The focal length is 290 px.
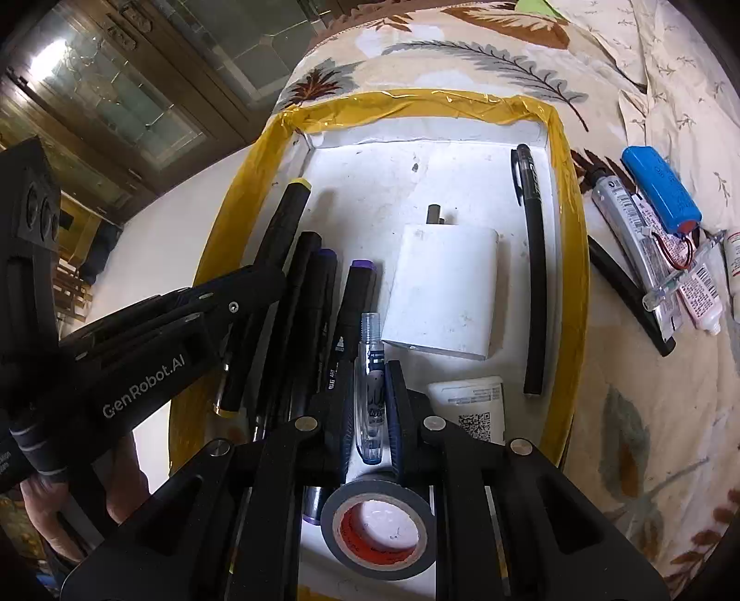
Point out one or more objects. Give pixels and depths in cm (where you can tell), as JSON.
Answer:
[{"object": "clear pen", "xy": [370, 370]}, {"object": "white charger", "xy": [444, 291], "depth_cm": 11.5}, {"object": "glue tube", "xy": [624, 217]}, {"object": "blue battery pack", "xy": [662, 189]}, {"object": "black pen", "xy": [534, 259], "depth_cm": 12.3}, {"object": "white tube", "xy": [466, 397], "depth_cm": 9.6}]

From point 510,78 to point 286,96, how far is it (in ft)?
0.89

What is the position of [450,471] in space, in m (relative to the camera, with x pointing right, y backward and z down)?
(0.021, -0.060, 0.042)

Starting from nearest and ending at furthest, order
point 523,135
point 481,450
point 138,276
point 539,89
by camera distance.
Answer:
1. point 481,450
2. point 523,135
3. point 539,89
4. point 138,276

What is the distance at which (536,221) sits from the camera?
0.13m

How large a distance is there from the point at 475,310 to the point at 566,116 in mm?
183

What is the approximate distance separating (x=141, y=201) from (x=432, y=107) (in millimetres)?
2107

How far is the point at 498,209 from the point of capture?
142mm

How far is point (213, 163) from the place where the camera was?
119.1 cm

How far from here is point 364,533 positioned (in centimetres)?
11.3

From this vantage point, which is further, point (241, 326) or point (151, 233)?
point (151, 233)

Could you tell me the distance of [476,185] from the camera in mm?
150

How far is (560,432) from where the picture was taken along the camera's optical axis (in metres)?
0.08

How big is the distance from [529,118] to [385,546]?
9.66 inches

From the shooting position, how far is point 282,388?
14.3cm

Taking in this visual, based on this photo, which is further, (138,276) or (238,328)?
(138,276)

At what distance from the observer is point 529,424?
109mm

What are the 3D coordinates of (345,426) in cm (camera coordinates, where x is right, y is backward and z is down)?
(-0.7, -8.3, 3.8)
